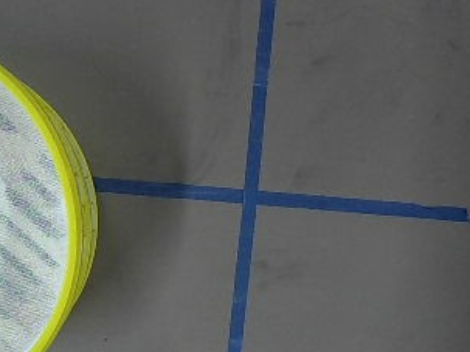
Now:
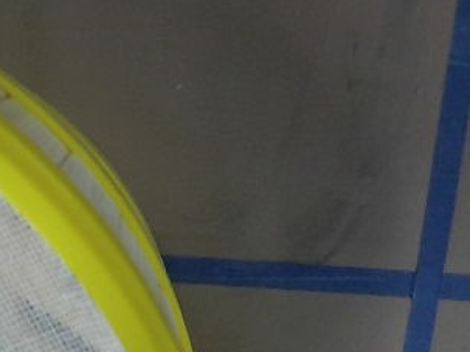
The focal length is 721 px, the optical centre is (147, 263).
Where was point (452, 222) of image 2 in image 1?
[260, 163]
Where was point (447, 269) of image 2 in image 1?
[260, 188]
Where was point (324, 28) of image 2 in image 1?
[193, 66]
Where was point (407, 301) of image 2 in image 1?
[240, 205]
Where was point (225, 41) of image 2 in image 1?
[145, 71]
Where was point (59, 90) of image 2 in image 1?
[63, 93]
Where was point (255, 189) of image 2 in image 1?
[161, 145]
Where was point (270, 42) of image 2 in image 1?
[167, 72]
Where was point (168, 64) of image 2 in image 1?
[117, 81]
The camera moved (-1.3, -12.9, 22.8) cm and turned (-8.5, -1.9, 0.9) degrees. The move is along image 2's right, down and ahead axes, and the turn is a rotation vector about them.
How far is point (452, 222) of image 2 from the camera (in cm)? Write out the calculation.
In image 1: (260, 163)
Lens distortion: small
With the camera's turn undone = (260, 163) rotated by (8.5, 1.9, -0.9) degrees = (286, 48)
Parallax in y = 48 - 222 = -174 px
Pixels from centre = 48 - 263 = -215 px
Depth = (focal length * move down - pixels from centre * move ahead) / parallax = (721 * (-12.9) - (-215) * 22.8) / (-174) = (-9300.9 - (-4902)) / (-174) = -4398.9 / (-174) = 25.3 cm
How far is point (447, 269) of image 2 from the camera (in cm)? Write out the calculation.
In image 1: (260, 188)
Lens distortion: small
With the camera's turn undone = (260, 188) rotated by (8.5, 1.9, -0.9) degrees = (286, 75)
Parallax in y = 75 - 269 = -194 px
Pixels from centre = 75 - 263 = -188 px
Depth = (focal length * move down - pixels from centre * move ahead) / parallax = (721 * (-12.9) - (-188) * 22.8) / (-194) = (-9300.9 - (-4286.4)) / (-194) = -5014.5 / (-194) = 25.8 cm
